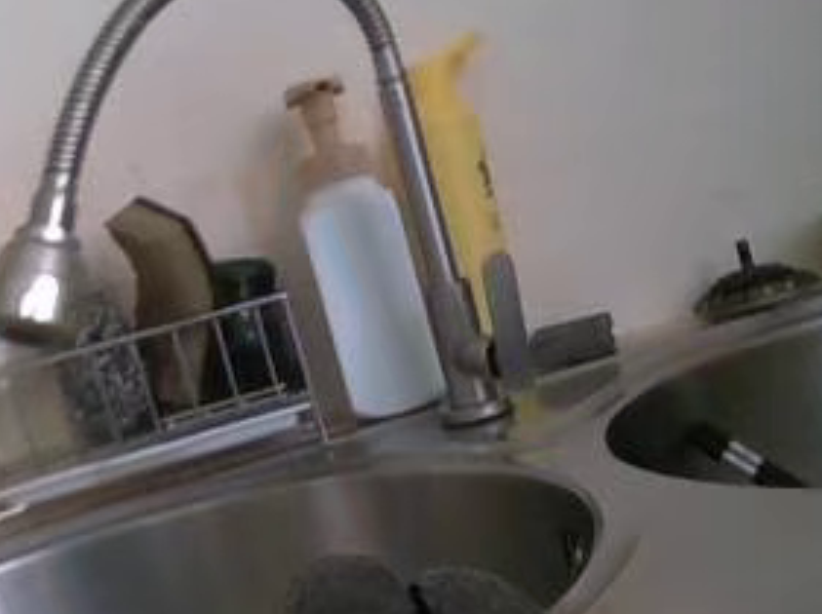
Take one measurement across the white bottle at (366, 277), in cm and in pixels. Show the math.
Real span ≈ 18.2 cm
Opposite edges: (314, 84), (403, 411)
Apparent span = √((403 - 314)² + (411 - 84)²) = 339 px
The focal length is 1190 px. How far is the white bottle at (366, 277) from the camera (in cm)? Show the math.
Distance from the camera = focal length · real span / apparent span = 1190 · 18.2 / 339 = 63.9 cm
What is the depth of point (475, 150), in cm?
66.6
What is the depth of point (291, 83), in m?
0.678
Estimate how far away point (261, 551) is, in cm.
60.6
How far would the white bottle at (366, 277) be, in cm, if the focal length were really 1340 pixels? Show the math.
Distance from the camera = focal length · real span / apparent span = 1340 · 18.2 / 339 = 71.9 cm
